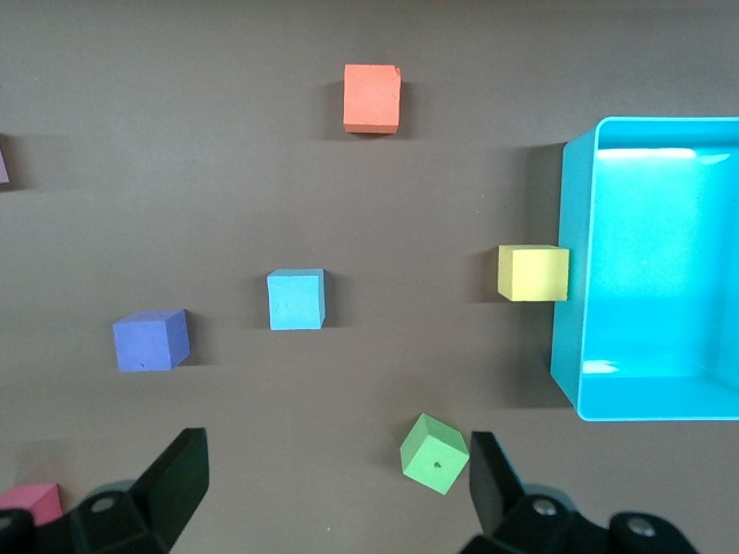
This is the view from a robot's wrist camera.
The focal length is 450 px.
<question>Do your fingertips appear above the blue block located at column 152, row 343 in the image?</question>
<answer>no</answer>
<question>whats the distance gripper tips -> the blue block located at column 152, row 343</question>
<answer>roughly 16.9 inches</answer>
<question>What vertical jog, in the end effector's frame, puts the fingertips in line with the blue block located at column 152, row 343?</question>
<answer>down by 2.2 inches</answer>
